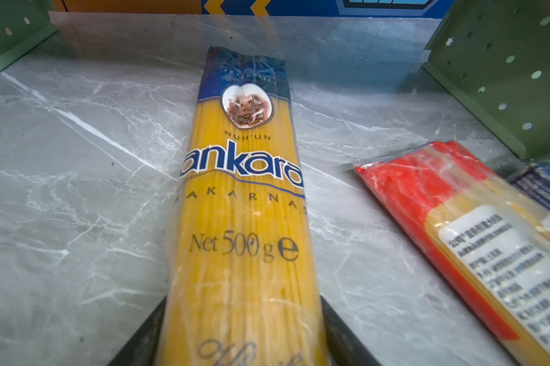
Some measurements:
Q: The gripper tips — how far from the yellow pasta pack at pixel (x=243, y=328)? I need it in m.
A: 0.031 meters in a straight line.
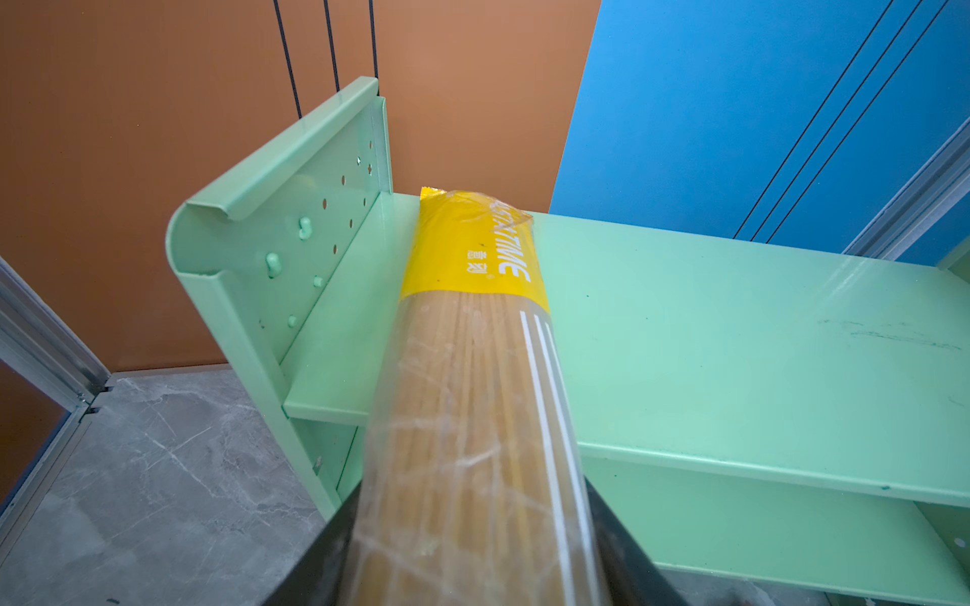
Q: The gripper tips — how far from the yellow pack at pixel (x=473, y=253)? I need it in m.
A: 0.110 meters in a straight line.
